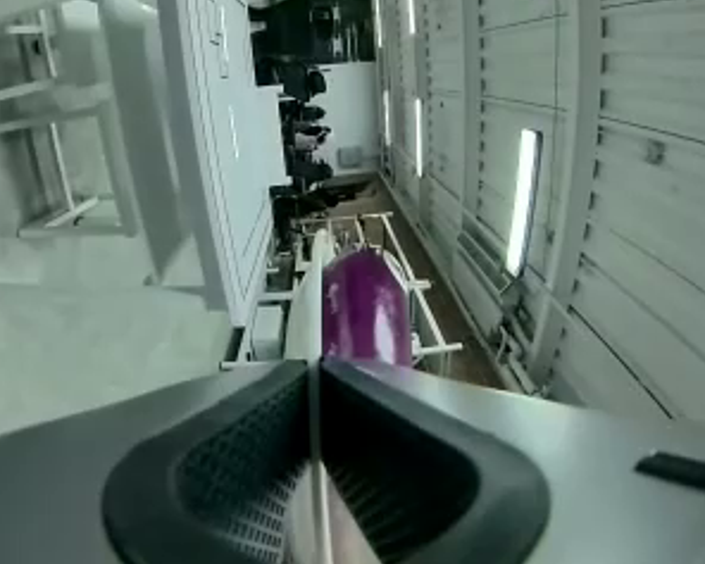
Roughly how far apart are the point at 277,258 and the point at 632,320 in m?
3.607

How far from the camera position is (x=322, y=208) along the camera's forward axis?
14.387ft

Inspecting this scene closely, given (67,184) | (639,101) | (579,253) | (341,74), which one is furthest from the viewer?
(341,74)

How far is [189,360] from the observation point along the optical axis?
213.9cm

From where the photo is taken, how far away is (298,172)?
4.110 m

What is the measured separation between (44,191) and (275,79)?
2103 mm

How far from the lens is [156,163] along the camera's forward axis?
0.691 metres

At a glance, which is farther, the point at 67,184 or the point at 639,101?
the point at 639,101

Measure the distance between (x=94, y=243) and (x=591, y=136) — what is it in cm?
278.9

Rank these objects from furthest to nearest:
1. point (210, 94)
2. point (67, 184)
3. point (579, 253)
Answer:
point (579, 253) > point (67, 184) > point (210, 94)

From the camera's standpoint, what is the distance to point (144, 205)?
645 mm

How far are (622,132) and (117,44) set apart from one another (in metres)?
2.562

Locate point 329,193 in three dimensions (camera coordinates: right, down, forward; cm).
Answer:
(-27.2, -108.7, 438.2)

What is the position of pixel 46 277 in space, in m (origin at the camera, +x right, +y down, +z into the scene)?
(-0.970, 0.037, 0.938)

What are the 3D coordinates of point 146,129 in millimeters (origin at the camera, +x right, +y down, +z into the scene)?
(-437, -308, 637)

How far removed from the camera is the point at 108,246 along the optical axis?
50.87 inches

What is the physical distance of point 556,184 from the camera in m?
2.646

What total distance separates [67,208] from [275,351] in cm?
224.8

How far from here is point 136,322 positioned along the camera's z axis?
5.022 ft

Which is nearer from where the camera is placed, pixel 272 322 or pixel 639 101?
pixel 639 101

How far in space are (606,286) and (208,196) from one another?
2695 mm

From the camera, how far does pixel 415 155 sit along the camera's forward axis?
4.842 m
